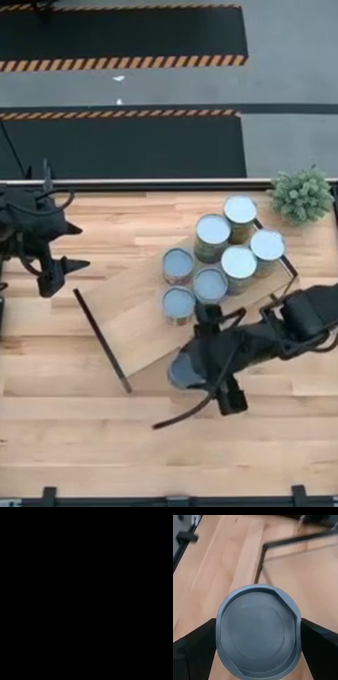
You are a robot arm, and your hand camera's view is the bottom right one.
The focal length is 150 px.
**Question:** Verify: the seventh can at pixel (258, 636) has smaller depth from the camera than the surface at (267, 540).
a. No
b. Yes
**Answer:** b

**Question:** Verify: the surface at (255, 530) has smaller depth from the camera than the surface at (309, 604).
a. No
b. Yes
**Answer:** a

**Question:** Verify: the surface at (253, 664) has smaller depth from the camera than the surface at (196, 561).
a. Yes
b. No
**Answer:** a

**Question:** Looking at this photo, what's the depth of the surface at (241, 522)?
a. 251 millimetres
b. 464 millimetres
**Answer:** b

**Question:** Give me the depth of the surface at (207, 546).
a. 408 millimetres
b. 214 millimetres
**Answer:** a

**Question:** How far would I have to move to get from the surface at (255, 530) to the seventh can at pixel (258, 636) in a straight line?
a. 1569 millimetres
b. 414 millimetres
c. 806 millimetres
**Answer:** b

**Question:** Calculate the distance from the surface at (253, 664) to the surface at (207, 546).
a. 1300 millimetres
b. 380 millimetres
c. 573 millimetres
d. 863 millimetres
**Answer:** b

